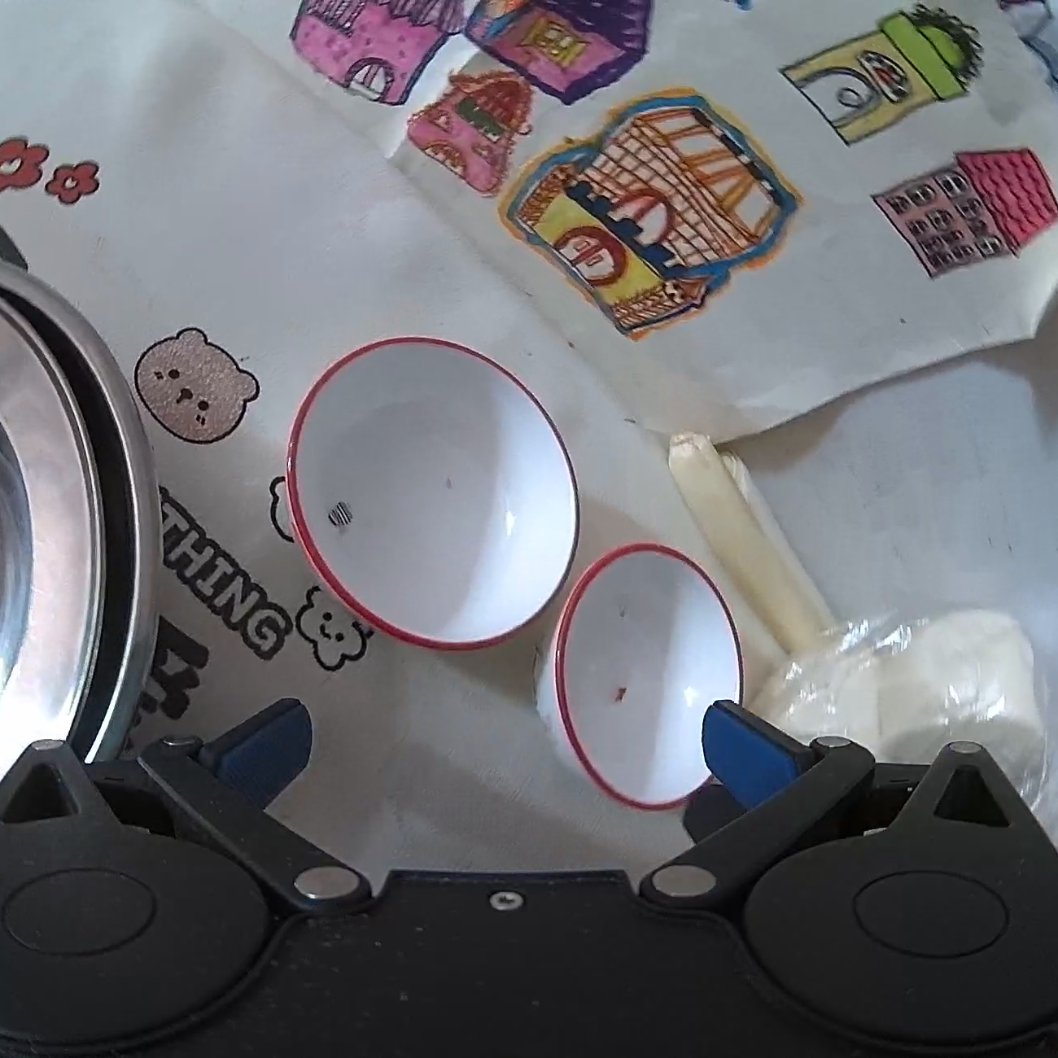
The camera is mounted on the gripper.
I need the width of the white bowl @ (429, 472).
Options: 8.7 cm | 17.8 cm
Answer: 8.7 cm
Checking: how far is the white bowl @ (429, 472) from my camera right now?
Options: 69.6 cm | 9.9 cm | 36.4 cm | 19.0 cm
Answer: 19.0 cm
